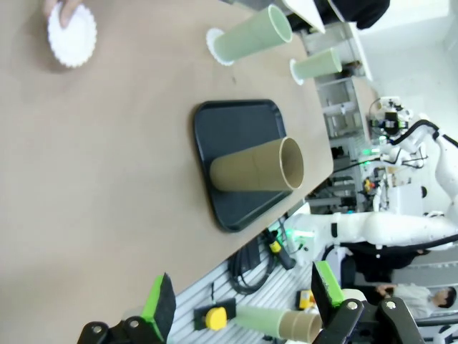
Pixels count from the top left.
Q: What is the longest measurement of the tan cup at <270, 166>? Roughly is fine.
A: 17 centimeters
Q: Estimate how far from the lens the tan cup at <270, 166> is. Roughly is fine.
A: 39 centimeters
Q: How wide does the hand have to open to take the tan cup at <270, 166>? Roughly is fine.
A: 7 centimeters
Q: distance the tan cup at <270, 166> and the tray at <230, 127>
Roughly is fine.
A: 19 centimeters
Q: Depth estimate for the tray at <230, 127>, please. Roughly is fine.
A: 55 centimeters
